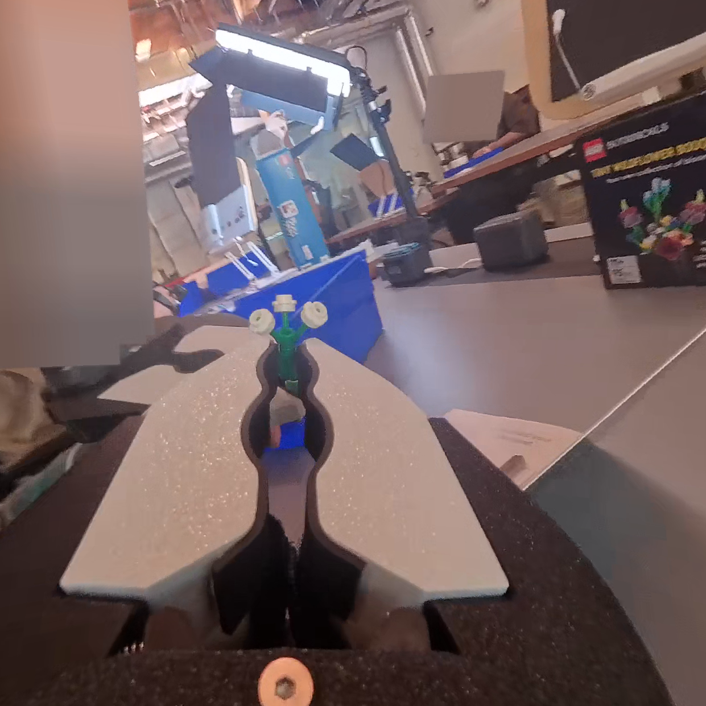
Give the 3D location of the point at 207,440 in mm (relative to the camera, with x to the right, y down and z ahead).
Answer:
(-29, 17, 85)

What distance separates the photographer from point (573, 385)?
32.2cm

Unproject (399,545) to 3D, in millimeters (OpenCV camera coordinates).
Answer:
(6, 30, 70)

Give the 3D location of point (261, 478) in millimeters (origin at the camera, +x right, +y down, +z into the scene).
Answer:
(-17, 23, 79)

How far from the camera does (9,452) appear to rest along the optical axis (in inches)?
35.72

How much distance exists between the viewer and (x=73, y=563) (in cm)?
6.0

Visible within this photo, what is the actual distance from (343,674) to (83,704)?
0.028 meters

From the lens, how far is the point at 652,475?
0.229 m

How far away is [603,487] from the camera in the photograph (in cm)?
23.0

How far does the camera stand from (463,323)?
509 millimetres

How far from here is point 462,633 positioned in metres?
0.060

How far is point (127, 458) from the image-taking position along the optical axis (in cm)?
7.9

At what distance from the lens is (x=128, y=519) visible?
0.068 m
